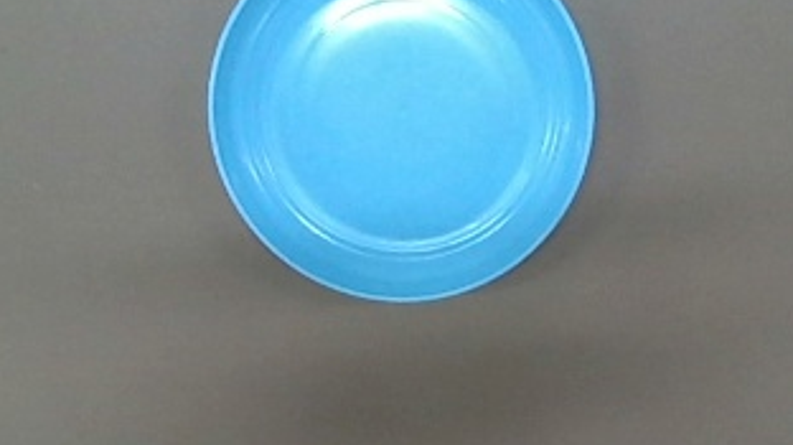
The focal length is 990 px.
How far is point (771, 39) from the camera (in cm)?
51.6
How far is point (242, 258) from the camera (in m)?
0.55
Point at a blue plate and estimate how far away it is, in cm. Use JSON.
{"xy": [402, 110], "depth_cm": 52.0}
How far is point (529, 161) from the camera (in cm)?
52.1
